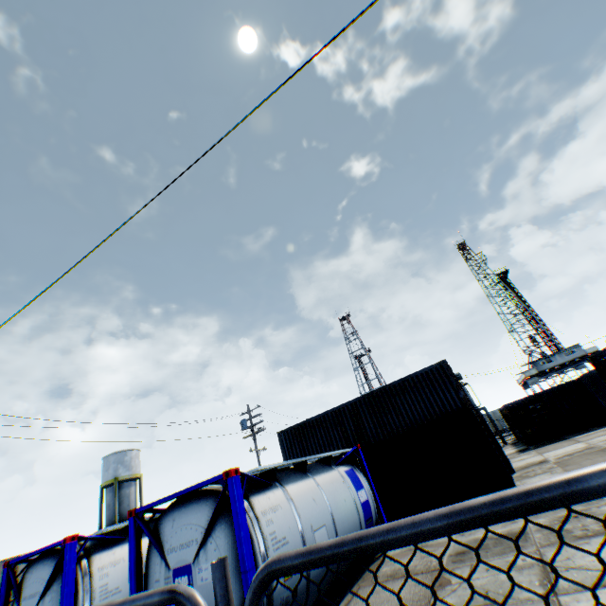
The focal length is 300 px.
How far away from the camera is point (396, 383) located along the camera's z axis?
60.3 ft

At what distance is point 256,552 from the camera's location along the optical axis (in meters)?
5.20

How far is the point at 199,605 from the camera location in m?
1.21

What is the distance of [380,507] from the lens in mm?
10031

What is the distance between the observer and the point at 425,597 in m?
5.67

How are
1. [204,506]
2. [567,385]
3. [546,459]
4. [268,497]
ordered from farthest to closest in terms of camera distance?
[567,385] > [546,459] > [268,497] > [204,506]

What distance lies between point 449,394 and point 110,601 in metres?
18.2

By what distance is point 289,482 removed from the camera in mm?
7277

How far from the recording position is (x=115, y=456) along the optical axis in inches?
1458

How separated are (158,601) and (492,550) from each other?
8294mm

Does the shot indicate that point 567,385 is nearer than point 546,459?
No

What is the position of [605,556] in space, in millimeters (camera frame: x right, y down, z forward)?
(4922, 4121, 4930)

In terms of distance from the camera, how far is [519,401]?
22.8 metres

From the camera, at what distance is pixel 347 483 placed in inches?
360

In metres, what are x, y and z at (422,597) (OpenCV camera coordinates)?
(2.24, 5.52, 5.67)

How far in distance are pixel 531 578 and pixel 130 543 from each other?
24.4 ft

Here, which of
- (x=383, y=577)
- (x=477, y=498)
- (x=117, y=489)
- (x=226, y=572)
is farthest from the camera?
(x=117, y=489)

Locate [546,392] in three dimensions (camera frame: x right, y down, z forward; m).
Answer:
(17.87, 6.56, 22.20)

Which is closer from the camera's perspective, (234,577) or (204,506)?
(234,577)

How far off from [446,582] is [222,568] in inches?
284

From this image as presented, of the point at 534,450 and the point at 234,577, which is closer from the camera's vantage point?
the point at 234,577

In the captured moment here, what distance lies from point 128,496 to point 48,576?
3594 centimetres

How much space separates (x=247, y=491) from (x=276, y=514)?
0.74 metres
